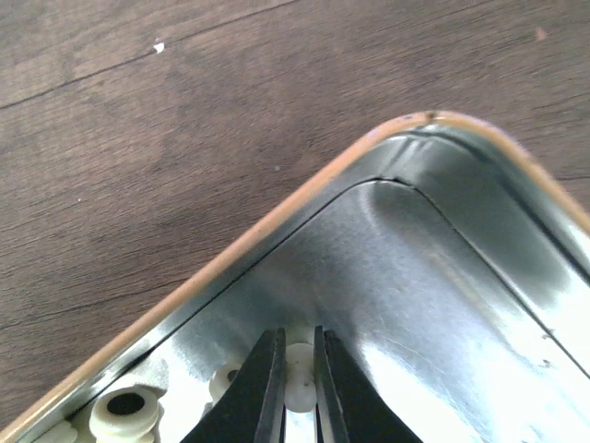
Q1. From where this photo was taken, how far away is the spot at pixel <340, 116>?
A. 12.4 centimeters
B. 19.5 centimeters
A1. A. 12.4 centimeters

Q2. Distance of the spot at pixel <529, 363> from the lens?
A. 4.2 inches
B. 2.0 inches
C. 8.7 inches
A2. A. 4.2 inches

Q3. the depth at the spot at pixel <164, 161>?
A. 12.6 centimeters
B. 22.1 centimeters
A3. A. 12.6 centimeters

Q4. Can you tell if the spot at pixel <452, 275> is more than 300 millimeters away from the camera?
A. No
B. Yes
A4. A. No

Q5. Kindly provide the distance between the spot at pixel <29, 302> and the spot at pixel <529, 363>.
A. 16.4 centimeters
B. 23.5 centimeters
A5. A. 16.4 centimeters

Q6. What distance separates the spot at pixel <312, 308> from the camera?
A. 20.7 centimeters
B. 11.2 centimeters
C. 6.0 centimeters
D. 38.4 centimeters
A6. B. 11.2 centimeters

